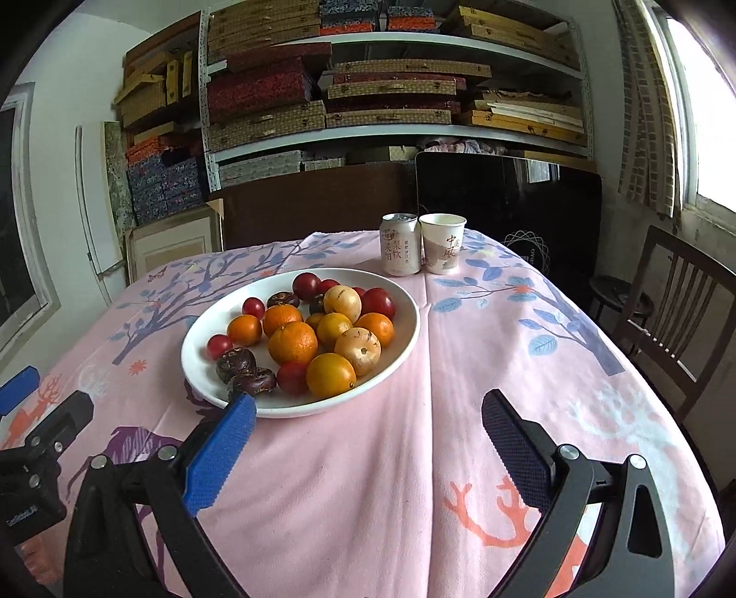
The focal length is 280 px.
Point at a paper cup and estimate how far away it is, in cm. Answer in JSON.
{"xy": [440, 229], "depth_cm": 38.9}
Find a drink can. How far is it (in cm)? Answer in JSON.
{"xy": [399, 229], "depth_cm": 40.3}
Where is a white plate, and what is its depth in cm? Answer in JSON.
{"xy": [198, 376], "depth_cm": 22.6}
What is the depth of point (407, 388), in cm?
24.3
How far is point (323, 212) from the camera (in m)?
1.153
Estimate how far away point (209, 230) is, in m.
1.104
